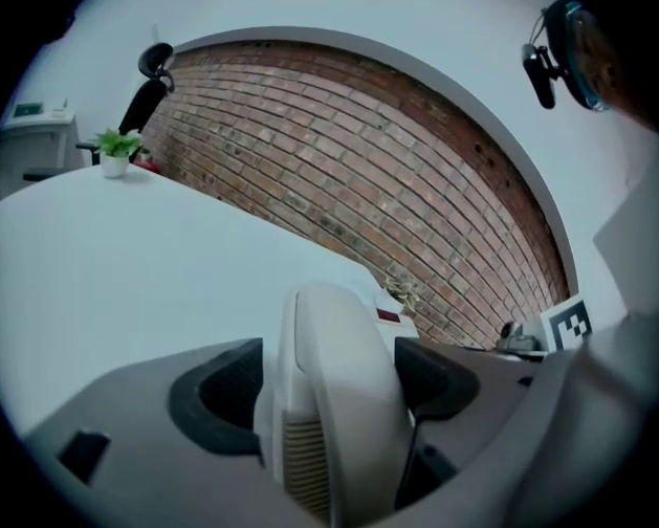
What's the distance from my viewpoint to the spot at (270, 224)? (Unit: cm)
Its depth is about 36.9 cm.
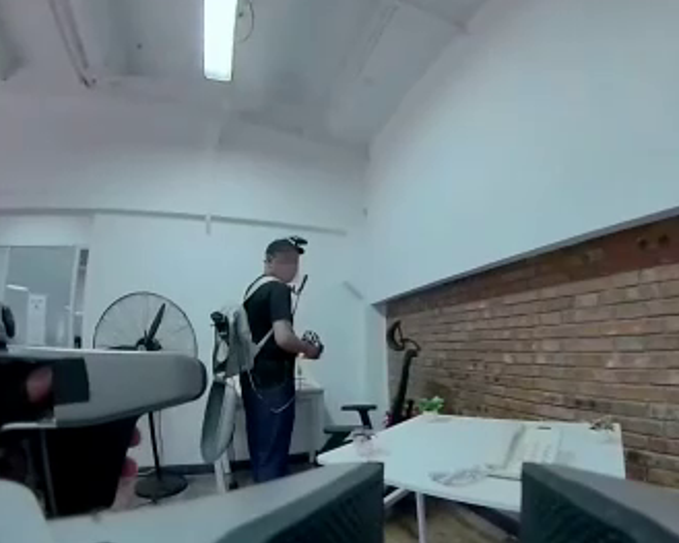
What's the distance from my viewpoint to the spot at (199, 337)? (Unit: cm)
Its depth is about 260.2 cm.
